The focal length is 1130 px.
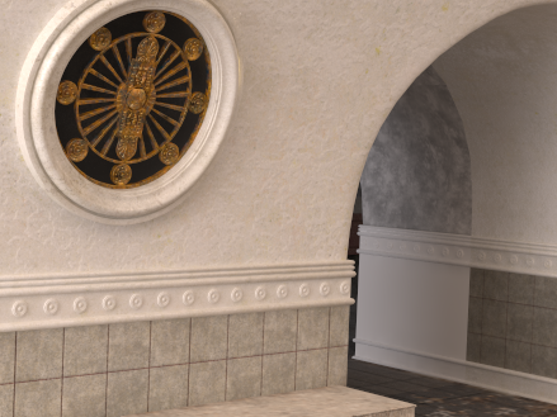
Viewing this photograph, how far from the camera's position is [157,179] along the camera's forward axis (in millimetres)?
5571

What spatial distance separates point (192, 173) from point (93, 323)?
2.92 feet

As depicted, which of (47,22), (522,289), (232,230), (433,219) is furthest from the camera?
(433,219)

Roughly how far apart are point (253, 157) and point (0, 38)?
1633 millimetres

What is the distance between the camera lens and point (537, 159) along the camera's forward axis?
8771mm

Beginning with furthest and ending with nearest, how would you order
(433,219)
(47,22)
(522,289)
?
(433,219) > (522,289) > (47,22)

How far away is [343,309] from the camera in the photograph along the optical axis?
657 centimetres

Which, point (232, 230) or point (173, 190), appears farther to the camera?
point (232, 230)

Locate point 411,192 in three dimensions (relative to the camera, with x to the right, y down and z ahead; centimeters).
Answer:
(116, -15, 983)

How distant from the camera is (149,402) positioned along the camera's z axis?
18.7 ft

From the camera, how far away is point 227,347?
6.02 m

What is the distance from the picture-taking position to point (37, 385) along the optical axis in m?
5.27

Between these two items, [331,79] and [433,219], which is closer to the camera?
[331,79]

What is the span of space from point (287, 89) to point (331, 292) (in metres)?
1.27

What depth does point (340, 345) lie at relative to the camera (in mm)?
6579

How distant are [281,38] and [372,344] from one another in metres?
4.93

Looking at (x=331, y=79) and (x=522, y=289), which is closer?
(x=331, y=79)

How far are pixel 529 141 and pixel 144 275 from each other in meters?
4.18

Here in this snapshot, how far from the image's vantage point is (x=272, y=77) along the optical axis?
586 cm

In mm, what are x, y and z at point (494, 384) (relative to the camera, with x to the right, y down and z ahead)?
(1749, 1429, 9156)

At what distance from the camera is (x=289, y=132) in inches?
240

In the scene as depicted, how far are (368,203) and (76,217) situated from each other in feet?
17.1

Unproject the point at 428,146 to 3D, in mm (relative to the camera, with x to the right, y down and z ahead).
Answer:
(1274, -530, 9573)
